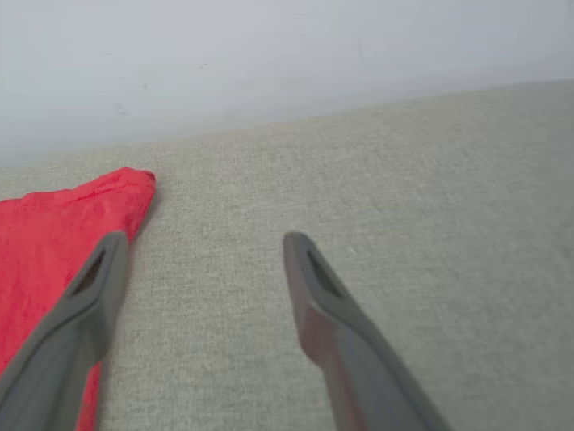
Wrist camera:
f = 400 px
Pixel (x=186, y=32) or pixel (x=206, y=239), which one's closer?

pixel (x=206, y=239)

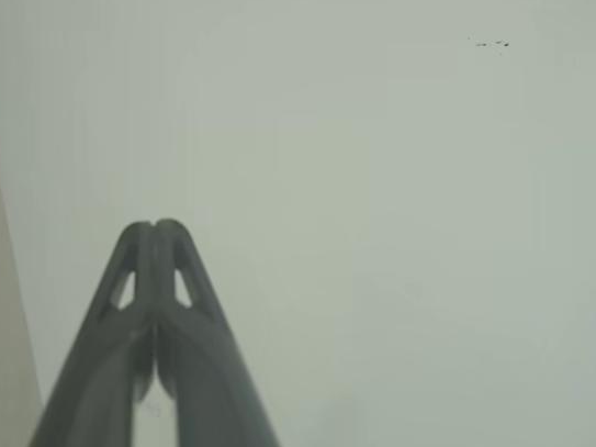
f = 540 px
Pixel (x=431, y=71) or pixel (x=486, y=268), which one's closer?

pixel (x=431, y=71)

